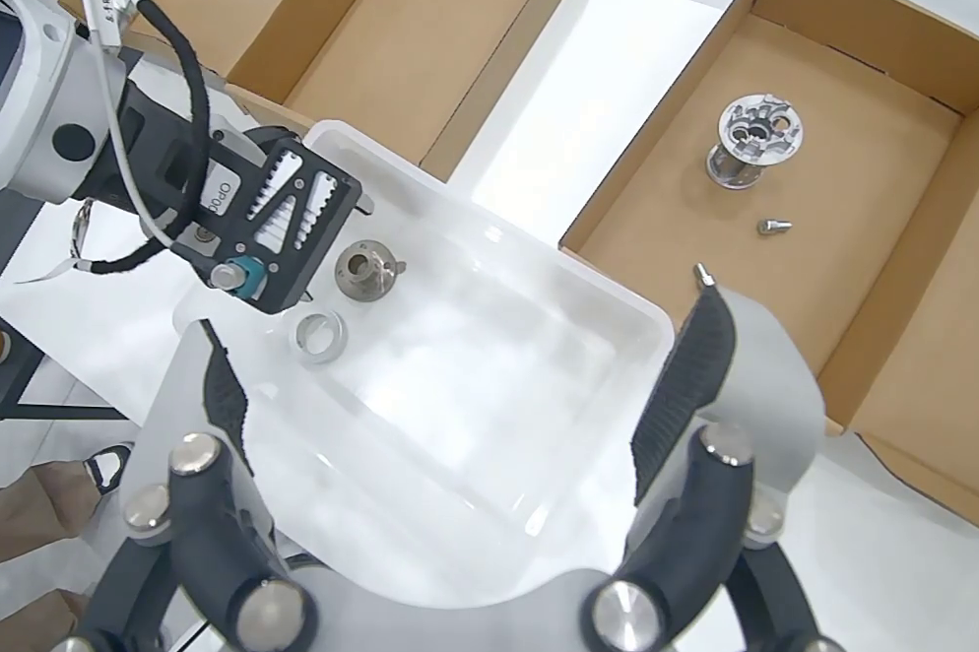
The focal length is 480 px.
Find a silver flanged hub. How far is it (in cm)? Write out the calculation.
Pixel: (758, 130)
Endpoints: (727, 107), (768, 166)
Apparent size = sqrt((768 - 727)**2 + (166 - 107)**2) = 72 px
Actual size ~ 5.3 cm
Depth = focal length * actual size / apparent size = 480 * 5.3 / 72 = 35.3 cm
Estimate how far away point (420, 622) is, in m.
0.058
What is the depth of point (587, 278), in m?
0.316
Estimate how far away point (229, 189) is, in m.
0.195
